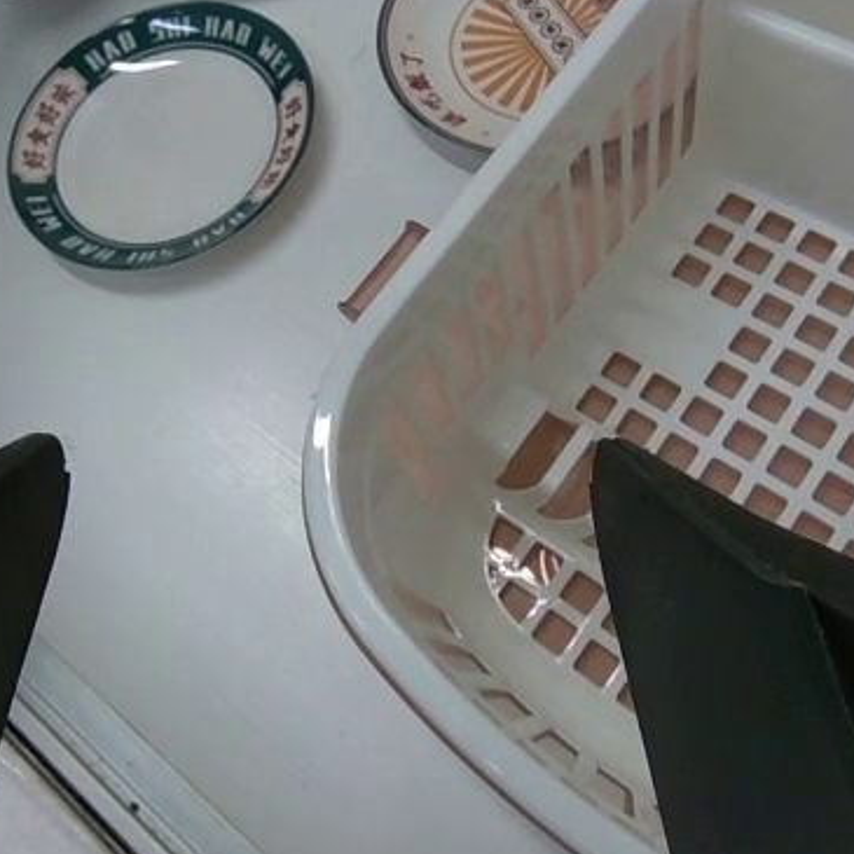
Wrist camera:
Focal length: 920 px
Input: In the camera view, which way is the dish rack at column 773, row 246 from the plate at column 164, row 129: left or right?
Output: Right
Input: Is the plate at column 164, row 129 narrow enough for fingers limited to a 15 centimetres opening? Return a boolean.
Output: False
